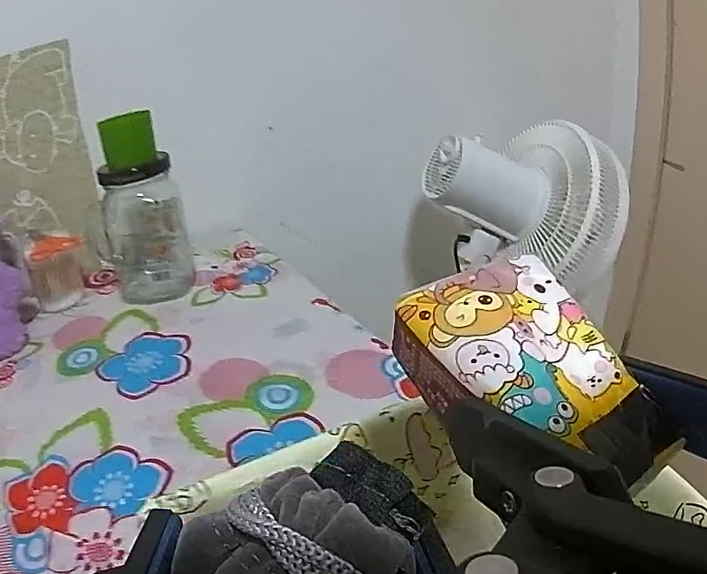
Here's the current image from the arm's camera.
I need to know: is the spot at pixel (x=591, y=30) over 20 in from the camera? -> yes
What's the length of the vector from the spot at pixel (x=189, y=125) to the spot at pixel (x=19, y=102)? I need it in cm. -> roughly 20.7 cm
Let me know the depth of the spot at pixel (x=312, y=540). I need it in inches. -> That's 3.4 in.
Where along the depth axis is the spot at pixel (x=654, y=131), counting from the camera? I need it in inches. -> Maybe 40.0 in.
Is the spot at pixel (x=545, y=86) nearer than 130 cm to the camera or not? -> yes
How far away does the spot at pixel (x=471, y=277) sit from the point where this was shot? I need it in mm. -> I'd estimate 154 mm.
